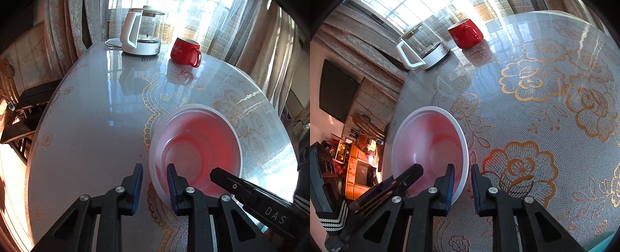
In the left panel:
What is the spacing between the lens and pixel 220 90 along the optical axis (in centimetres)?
30.1

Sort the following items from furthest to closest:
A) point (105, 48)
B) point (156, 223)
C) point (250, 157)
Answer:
point (105, 48), point (250, 157), point (156, 223)

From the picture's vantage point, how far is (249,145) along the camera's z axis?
20.8 centimetres

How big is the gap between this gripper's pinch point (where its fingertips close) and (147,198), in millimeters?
42

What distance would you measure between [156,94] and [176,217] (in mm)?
214

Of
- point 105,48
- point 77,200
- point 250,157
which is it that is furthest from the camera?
point 105,48

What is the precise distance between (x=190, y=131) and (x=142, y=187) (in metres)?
0.095

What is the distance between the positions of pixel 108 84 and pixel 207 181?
251 mm

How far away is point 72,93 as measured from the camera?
0.196 m

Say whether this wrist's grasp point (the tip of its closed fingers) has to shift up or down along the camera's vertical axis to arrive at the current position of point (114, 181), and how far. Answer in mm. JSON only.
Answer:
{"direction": "down", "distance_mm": 22}

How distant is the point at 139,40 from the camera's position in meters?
0.272

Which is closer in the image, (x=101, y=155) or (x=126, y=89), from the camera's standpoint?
(x=101, y=155)

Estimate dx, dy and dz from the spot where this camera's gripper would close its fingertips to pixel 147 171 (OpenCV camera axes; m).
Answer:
(-0.009, 0.012, 0.018)

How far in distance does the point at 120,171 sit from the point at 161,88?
18.5 cm

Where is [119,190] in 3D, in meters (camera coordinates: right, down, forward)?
(-0.023, 0.038, 0.073)

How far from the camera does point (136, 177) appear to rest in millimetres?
91

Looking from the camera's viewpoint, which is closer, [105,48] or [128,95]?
[128,95]

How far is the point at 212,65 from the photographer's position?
0.419m

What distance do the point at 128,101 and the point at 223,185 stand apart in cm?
19.5

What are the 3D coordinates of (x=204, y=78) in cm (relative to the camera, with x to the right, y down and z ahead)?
(15.5, -17.3, 31.4)

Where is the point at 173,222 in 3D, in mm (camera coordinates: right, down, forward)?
(24, 109, 117)

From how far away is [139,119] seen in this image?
188 mm

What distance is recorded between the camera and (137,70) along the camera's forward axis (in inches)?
10.50

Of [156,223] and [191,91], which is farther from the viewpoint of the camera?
[191,91]

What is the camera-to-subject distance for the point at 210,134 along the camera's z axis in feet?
0.481

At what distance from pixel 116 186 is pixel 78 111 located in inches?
5.62

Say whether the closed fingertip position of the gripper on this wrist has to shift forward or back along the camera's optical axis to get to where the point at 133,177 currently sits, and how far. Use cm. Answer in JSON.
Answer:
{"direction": "back", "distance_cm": 4.0}
